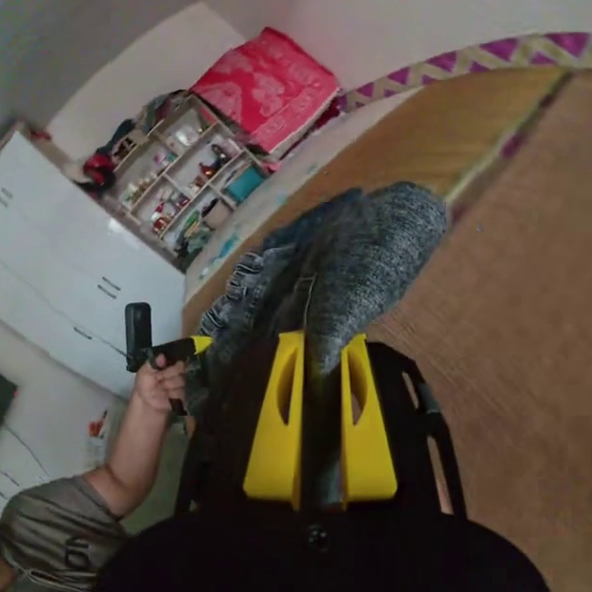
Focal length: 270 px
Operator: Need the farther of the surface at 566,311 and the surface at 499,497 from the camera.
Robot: Between the surface at 499,497 and the surface at 566,311, the one that lies farther from the camera is the surface at 566,311.
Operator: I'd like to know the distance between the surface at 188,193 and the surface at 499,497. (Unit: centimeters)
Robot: A straight line from the surface at 188,193 to the surface at 499,497 would be 321.2 centimetres long.
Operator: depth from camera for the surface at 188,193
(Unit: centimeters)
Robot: The surface at 188,193 lies at roughly 275.5 centimetres from the camera.
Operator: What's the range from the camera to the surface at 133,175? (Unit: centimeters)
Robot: The picture puts the surface at 133,175 at a depth of 252.7 centimetres.
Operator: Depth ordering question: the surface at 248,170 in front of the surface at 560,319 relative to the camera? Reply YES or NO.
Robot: NO
